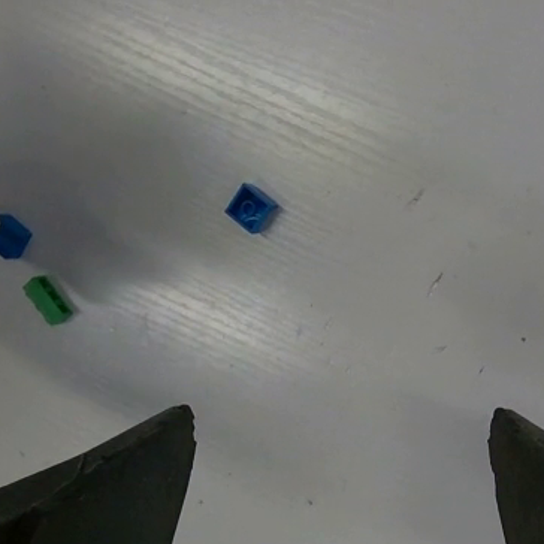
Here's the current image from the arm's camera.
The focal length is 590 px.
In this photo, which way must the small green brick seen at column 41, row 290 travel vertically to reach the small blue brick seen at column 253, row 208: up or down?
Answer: up
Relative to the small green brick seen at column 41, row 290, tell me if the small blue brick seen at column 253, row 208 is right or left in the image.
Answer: right
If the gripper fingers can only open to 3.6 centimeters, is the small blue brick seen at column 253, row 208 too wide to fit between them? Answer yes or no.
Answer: no
